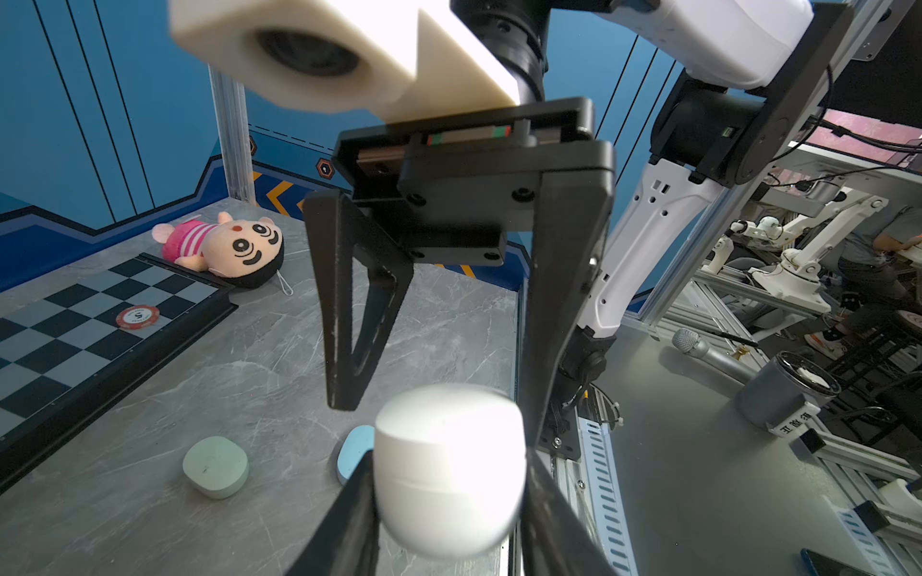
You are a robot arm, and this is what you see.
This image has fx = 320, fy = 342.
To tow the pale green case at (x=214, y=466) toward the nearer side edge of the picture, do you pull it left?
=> yes
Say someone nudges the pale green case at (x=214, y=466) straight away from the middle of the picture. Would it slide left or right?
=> left
